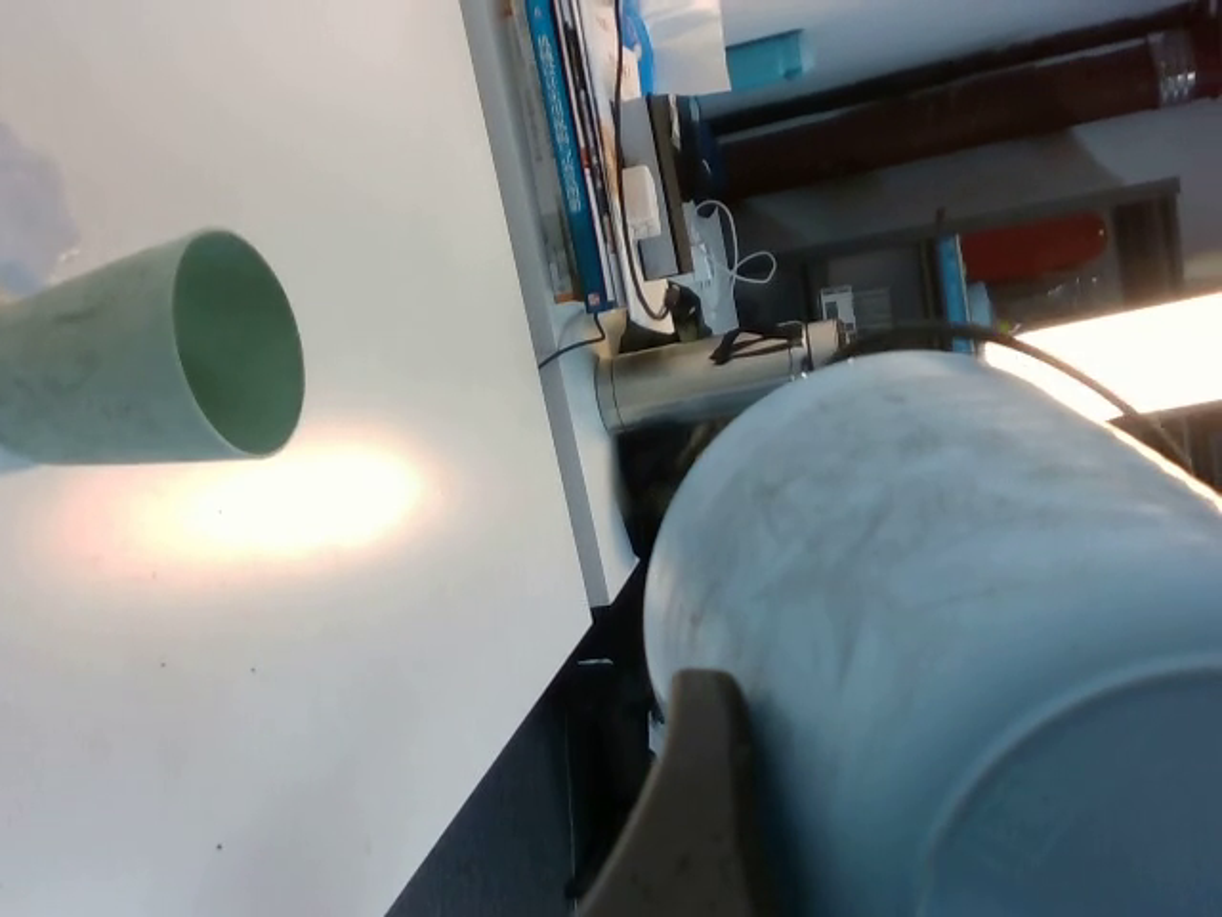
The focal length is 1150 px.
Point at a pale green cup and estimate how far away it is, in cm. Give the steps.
Position in the image: (153, 354)
Edge pixels: (146, 251), (154, 461)
Size in pixels = sqrt((154 - 146)**2 + (461 - 251)**2) = 210 px
Real size ~ 6.8 cm
Depth = focal length * real size / size in pixels = 1150 * 6.8 / 210 = 37.2 cm
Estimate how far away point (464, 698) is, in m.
0.717
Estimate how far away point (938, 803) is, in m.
0.085
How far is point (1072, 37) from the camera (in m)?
2.318
